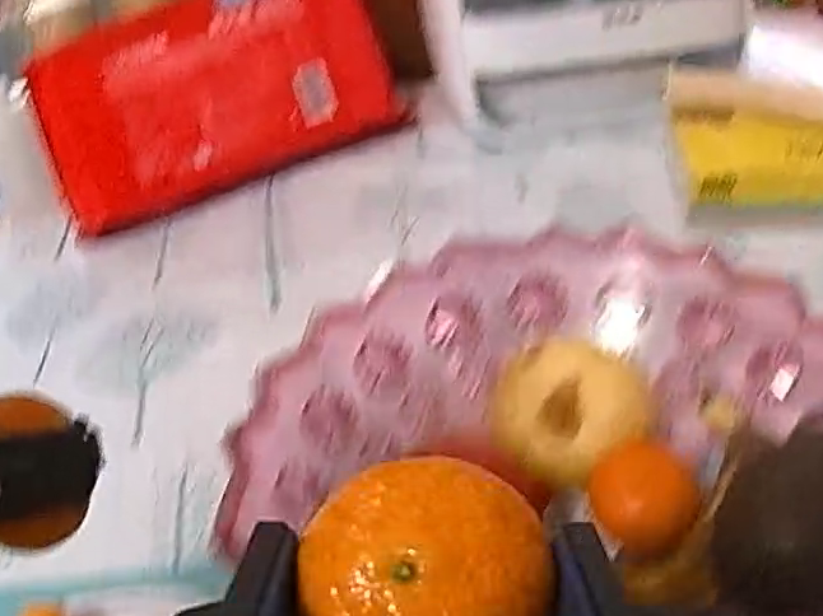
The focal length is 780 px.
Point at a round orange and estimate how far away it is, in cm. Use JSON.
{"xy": [423, 563], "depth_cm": 10.2}
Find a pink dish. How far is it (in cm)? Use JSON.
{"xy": [389, 373], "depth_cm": 37.1}
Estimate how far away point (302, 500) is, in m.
0.315
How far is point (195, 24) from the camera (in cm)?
54.3
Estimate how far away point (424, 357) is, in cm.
38.0
